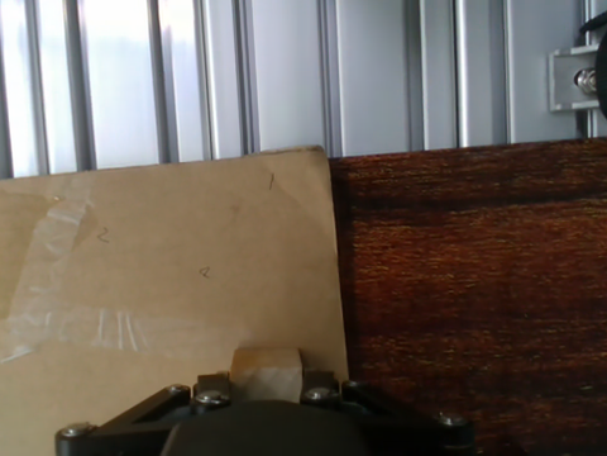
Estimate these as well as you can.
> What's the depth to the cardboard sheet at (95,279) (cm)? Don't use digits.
twenty-seven centimetres
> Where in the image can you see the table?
(501,279)
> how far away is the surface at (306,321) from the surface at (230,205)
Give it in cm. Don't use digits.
seven centimetres
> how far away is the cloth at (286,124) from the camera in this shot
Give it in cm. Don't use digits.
not in the image
